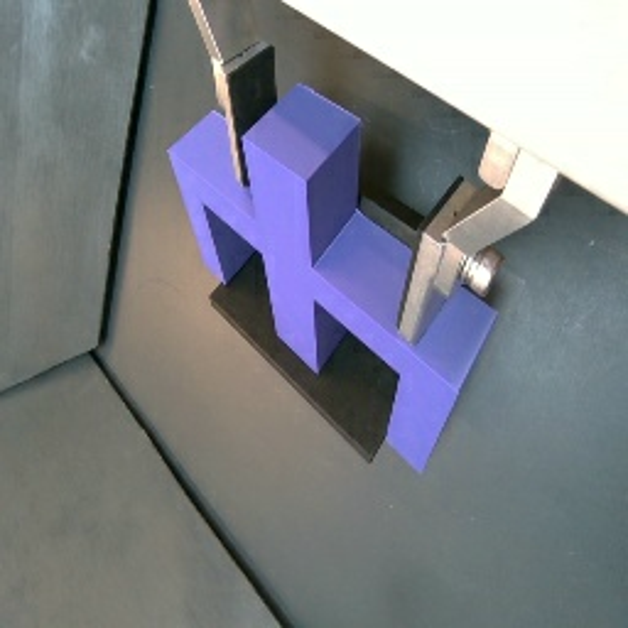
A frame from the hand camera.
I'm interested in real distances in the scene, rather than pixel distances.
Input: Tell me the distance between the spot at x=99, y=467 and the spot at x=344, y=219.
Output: 0.297 metres
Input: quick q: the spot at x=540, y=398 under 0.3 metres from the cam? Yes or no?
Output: yes
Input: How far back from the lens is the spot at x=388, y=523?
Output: 0.225 metres
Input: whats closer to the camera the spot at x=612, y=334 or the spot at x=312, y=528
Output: the spot at x=612, y=334
